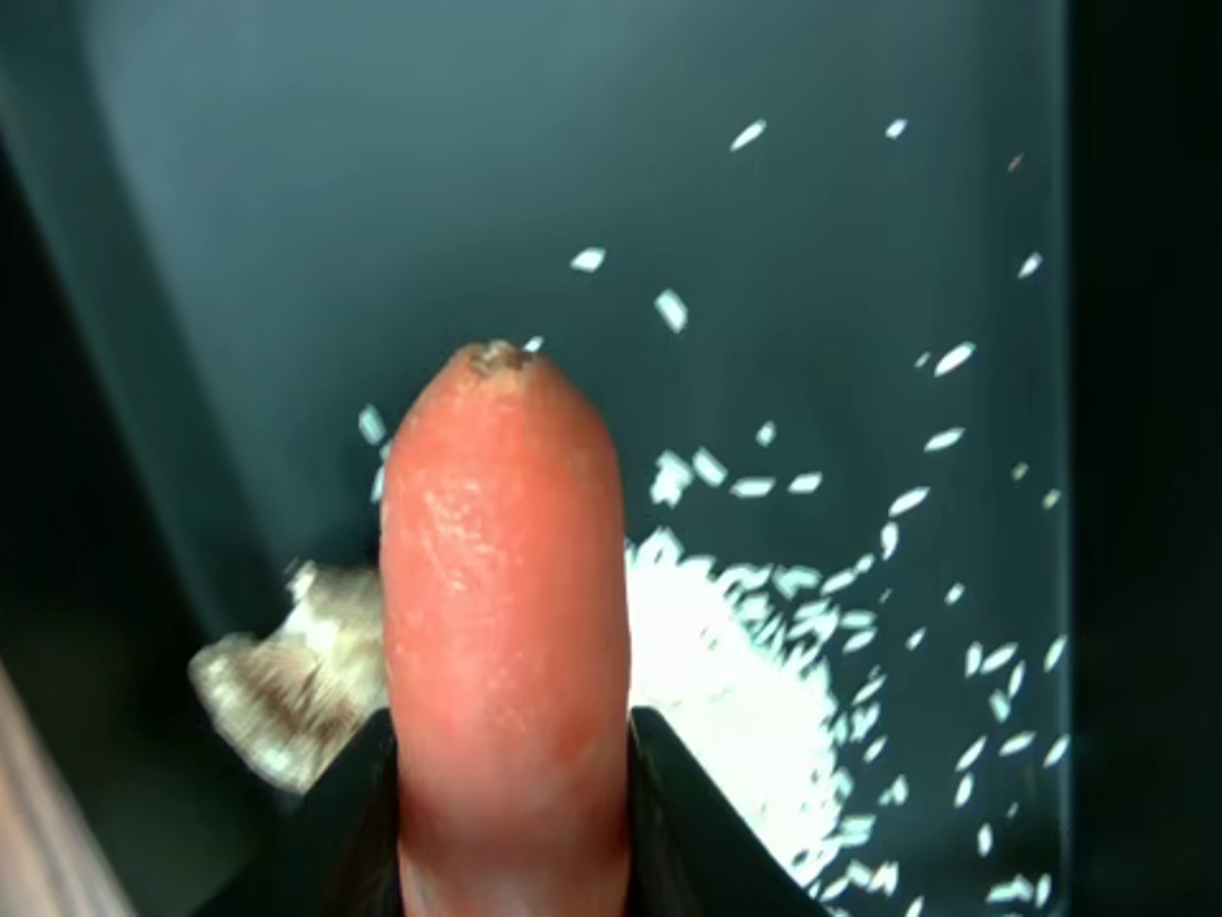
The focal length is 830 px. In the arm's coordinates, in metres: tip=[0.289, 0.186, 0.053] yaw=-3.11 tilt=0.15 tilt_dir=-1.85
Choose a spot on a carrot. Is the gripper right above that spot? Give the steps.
Carrot: at (502, 510)
Where the gripper would land: (514, 754)
Gap right in the picture ≈ -0.001 m
Gap up in the picture ≈ 0.035 m
Picture right, in the arm's axes = (cos(yaw), sin(yaw)) = (cos(-3.11), sin(-3.11)) = (-1.000, -0.032)
Picture up, in the arm's axes = (-sin(yaw), cos(yaw)) = (0.032, -1.000)
Move = gap right * picture right + gap up * picture up = -0.001 * (-1.000, -0.032) + 0.035 * (0.032, -1.000) = (0.002, -0.035) m
Goal = tip + move = (0.289, 0.186) + (0.002, -0.035) = (0.291, 0.151) m
Length of the move = sqrt(0.002^2 + (-0.035)^2) = 0.035 m
Lined up (within 0.02 m)? 0.035 >= 0.02, so no
